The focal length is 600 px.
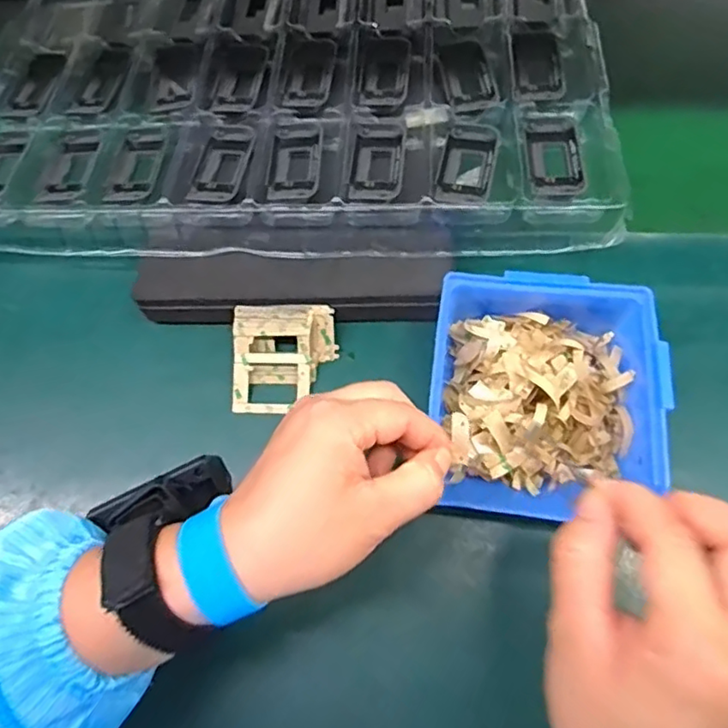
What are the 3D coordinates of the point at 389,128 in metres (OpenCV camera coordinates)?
(0.019, -0.179, 0.435)

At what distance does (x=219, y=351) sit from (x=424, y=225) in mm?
169

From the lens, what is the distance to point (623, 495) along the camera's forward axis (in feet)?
0.767

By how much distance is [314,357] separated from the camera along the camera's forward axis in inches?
16.17

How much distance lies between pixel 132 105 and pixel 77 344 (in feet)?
0.650

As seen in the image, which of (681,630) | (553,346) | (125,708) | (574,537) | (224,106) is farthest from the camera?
(224,106)

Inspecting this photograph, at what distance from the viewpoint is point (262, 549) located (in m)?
0.250

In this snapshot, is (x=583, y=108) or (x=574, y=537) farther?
(x=583, y=108)

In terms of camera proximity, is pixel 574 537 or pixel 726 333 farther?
pixel 726 333

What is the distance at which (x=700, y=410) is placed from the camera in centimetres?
38.0

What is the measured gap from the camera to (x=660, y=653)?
0.207 metres

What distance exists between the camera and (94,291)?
44.1 centimetres

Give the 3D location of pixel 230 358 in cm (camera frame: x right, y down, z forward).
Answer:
(-9.3, -0.5, 41.5)

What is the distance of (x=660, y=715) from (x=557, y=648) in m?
0.038

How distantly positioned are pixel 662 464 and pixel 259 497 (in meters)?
0.208

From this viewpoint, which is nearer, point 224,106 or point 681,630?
point 681,630

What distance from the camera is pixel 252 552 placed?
0.250 m

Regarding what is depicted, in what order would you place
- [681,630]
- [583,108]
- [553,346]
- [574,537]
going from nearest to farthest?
[681,630] < [574,537] < [553,346] < [583,108]

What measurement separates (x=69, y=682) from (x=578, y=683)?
197mm

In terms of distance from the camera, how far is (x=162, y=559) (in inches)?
10.08

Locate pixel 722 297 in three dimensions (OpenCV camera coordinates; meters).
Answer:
(0.241, -0.046, 0.398)

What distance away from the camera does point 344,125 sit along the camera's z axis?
434mm

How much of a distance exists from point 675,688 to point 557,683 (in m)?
0.044
